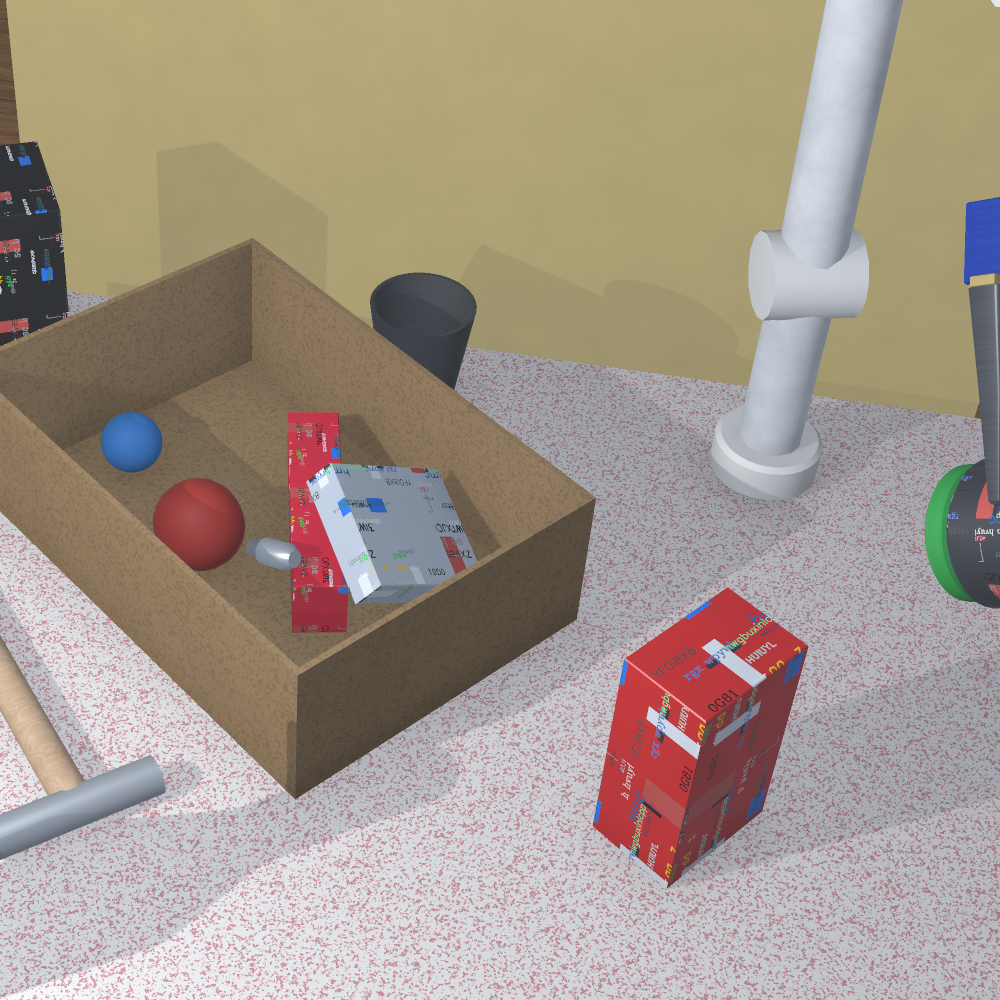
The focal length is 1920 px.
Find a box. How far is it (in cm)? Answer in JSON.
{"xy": [696, 734], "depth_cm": 112.5}
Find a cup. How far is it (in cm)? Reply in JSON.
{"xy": [426, 315], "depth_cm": 156.1}
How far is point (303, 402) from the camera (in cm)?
154.0
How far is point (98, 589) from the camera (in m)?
1.346
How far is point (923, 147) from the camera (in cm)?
168.2
